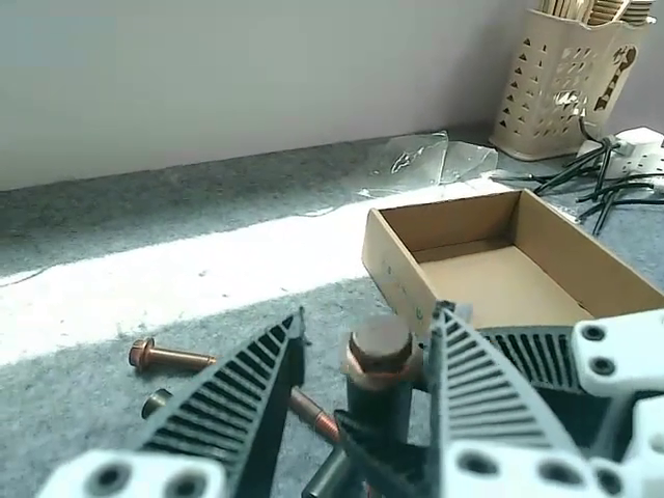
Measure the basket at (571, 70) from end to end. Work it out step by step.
Real size ≈ 15.2 cm
Opposite edges: (544, 158), (586, 25)
Apparent size = sqrt((586 - 544)^2 + (158 - 25)^2) = 139 px
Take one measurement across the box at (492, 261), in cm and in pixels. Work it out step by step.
Real size ≈ 17.4 cm
Opposite edges: (368, 272), (608, 252)
Apparent size = sqrt((608 - 368)^2 + (272 - 252)^2) = 241 px
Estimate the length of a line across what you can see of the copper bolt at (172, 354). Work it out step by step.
Real size ≈ 3.9 cm
Opposite edges: (129, 354), (198, 354)
Apparent size = 198 - 129 = 69 px
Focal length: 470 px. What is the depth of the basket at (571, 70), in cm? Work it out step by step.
Distance from the camera = focal length * real size / apparent size = 470 * 15.2 / 139 = 51.4 cm
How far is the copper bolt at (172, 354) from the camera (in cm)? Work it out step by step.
Distance from the camera = focal length * real size / apparent size = 470 * 3.9 / 69 = 26.6 cm
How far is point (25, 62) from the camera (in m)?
0.377
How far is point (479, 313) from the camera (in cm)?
34.6
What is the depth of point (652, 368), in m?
0.105
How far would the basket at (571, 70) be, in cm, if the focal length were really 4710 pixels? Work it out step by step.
Distance from the camera = focal length * real size / apparent size = 4710 * 15.2 / 139 = 515.1 cm
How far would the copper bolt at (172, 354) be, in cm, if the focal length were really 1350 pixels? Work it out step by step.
Distance from the camera = focal length * real size / apparent size = 1350 * 3.9 / 69 = 76.3 cm
